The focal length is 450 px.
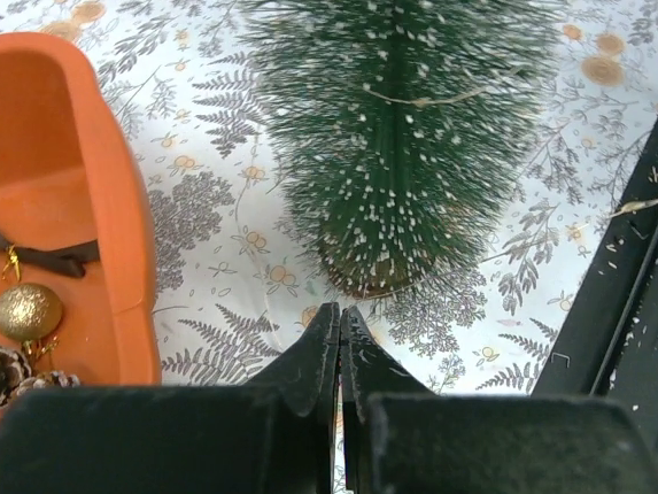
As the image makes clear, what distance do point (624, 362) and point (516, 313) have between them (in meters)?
0.082

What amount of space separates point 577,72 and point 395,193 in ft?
1.122

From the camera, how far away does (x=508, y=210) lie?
0.361 m

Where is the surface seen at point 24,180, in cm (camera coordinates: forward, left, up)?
(35.7, 23.8, 5.2)

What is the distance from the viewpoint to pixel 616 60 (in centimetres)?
43.7

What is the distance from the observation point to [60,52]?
285 millimetres

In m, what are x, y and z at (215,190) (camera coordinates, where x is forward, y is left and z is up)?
(0.368, 0.092, 0.046)

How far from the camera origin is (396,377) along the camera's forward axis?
0.278ft

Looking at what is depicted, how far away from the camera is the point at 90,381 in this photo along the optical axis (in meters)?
0.295

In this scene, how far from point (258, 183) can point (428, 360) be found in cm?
19.3

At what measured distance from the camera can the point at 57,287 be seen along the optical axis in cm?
32.4

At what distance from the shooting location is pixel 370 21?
0.147m

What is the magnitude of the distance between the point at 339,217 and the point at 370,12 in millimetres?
99

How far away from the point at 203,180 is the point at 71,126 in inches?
3.93

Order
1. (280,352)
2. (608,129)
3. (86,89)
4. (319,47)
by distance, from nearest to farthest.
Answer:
(280,352), (319,47), (86,89), (608,129)

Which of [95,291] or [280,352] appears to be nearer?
[280,352]

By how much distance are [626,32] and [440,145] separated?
0.417m

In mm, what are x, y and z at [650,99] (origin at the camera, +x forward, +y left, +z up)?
(415, -307, 141)

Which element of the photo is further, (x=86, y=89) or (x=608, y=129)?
(x=608, y=129)

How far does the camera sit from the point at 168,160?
380 mm

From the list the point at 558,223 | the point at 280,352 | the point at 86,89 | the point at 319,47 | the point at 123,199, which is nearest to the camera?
the point at 280,352

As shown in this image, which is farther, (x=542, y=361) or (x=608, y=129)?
(x=608, y=129)

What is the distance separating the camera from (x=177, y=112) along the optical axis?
1.322ft
